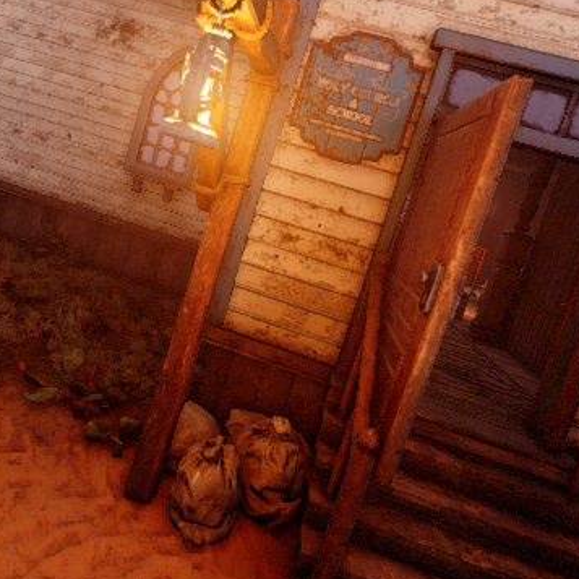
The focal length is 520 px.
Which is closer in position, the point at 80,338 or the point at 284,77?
the point at 284,77

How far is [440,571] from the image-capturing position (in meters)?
3.54

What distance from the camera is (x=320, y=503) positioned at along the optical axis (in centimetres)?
349

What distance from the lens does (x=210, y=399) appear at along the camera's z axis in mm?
4793

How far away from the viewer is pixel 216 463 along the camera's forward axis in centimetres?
344

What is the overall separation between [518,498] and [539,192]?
5.36 m

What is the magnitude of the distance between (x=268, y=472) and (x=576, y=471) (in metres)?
2.12

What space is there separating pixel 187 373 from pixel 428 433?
1.90 metres

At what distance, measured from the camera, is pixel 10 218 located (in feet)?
28.2

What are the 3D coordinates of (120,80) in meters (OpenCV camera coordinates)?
(-2.81, -3.49, 7.99)

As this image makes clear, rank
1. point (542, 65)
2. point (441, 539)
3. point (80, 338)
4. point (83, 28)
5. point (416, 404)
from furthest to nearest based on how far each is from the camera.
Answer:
point (83, 28) > point (80, 338) > point (542, 65) > point (441, 539) > point (416, 404)

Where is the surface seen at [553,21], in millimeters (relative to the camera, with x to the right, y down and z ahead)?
(1993, -2061, 4022)

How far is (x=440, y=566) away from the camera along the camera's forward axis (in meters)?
3.54

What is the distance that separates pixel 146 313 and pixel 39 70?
4663 mm

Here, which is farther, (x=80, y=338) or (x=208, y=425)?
(x=80, y=338)

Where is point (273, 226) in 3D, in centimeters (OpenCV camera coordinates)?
(-16, -55, 438)

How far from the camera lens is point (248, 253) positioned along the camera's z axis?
4419 millimetres

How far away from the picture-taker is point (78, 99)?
8.06 metres

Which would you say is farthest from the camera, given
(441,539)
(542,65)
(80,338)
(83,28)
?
(83,28)

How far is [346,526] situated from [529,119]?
1633cm

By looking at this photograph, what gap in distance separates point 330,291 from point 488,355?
12.5 feet

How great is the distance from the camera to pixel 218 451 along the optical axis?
136 inches

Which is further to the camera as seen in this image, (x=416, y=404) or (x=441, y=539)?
(x=441, y=539)
